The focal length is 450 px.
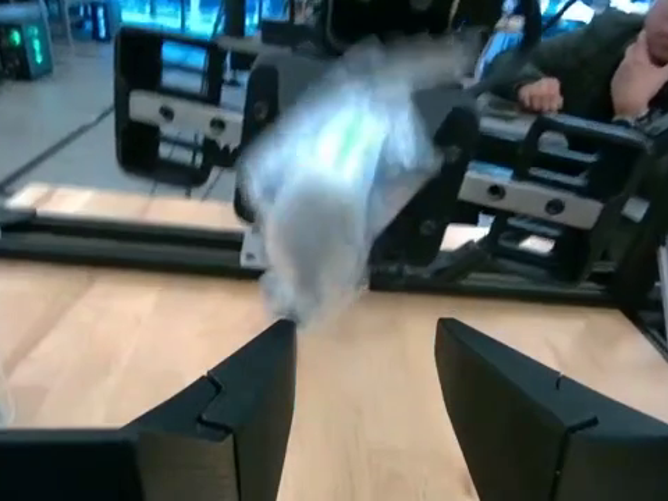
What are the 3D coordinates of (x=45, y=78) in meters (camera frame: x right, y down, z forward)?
(-2.670, -1.588, 4.069)

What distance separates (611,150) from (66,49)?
18.942 ft

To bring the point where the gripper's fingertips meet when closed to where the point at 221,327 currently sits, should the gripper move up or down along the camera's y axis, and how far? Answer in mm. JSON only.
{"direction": "down", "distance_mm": 50}

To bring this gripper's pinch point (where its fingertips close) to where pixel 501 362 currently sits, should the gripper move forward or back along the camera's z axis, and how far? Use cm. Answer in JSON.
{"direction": "back", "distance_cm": 2.9}

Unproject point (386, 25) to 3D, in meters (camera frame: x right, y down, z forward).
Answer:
(0.018, -0.080, 0.160)

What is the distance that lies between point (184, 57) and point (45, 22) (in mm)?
5043

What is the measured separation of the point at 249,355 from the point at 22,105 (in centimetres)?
420.8

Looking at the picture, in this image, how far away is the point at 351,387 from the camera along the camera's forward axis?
369 millimetres

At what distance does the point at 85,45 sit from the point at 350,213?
5863 mm

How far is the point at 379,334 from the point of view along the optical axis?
0.43 m

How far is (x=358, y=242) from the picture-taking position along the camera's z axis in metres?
0.09

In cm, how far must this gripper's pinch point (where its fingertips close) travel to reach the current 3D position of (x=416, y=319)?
36.0

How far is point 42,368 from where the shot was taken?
0.34 metres

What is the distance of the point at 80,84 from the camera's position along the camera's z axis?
4057mm

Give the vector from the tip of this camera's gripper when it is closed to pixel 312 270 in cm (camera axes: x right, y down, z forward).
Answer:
(-1.2, -1.6, -2.1)

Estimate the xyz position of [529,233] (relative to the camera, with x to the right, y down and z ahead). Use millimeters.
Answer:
(72, -6, 167)

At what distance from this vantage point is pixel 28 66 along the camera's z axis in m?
3.82

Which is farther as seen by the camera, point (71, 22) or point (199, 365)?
point (71, 22)

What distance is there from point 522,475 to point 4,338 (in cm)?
41.8

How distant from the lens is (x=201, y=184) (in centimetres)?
17.5

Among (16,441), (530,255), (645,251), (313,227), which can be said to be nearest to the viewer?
(16,441)

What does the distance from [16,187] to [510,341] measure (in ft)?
8.68

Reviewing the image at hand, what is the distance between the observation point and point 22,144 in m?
2.77

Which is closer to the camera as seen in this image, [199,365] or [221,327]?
[199,365]

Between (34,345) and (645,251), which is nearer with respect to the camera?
(34,345)

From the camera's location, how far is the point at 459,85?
14.0cm

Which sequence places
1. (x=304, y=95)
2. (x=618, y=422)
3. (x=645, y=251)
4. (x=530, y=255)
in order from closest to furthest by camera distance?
1. (x=618, y=422)
2. (x=304, y=95)
3. (x=530, y=255)
4. (x=645, y=251)
